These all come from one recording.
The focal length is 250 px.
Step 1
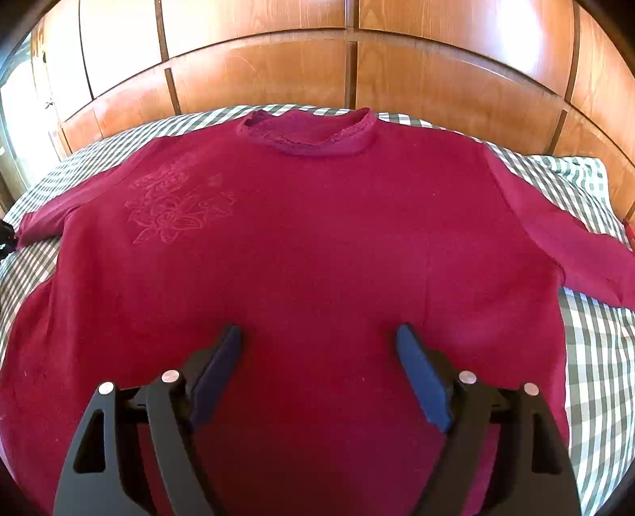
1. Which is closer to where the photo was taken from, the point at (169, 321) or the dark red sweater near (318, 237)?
the point at (169, 321)
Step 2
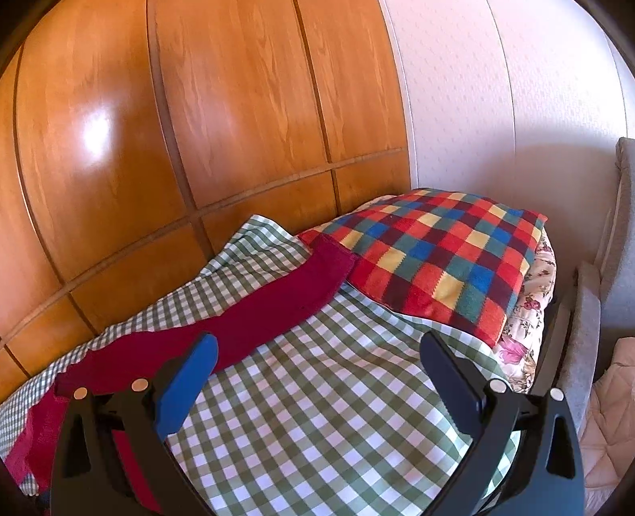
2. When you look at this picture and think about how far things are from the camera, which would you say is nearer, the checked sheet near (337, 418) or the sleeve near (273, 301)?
the checked sheet
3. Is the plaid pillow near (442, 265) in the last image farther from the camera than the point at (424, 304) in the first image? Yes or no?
yes
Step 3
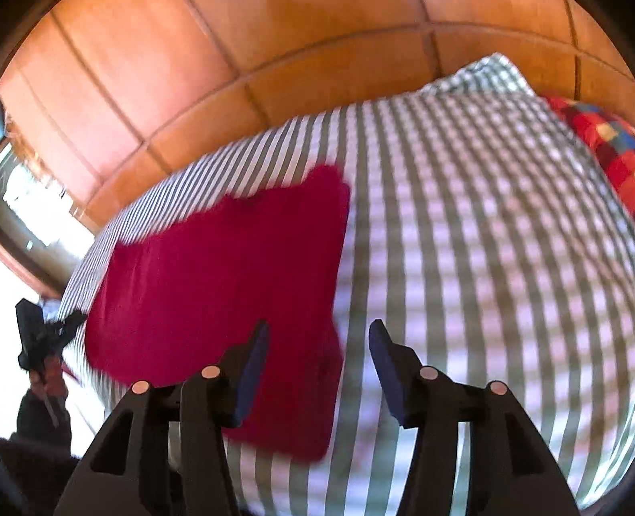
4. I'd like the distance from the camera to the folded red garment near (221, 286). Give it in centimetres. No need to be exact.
around 23 centimeters
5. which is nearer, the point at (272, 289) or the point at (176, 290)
the point at (272, 289)
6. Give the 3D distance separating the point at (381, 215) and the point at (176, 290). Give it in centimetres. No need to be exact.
around 24 centimeters
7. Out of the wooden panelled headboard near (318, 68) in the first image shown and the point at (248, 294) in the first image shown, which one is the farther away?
the wooden panelled headboard near (318, 68) in the first image shown
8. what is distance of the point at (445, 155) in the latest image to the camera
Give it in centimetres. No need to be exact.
around 25 centimeters
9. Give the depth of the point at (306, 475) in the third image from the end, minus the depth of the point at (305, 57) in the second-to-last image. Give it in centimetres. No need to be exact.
-43 centimeters
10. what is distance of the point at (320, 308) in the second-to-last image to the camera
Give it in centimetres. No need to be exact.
around 38 centimeters
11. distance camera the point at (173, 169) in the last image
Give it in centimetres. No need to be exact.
around 65 centimeters
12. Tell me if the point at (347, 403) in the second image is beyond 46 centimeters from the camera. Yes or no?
no
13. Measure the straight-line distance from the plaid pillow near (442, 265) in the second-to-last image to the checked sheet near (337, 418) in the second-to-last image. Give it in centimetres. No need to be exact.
around 24 centimeters
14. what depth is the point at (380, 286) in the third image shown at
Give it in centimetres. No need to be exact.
around 19 centimeters
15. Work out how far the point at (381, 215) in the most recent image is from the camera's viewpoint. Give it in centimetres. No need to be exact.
around 23 centimeters
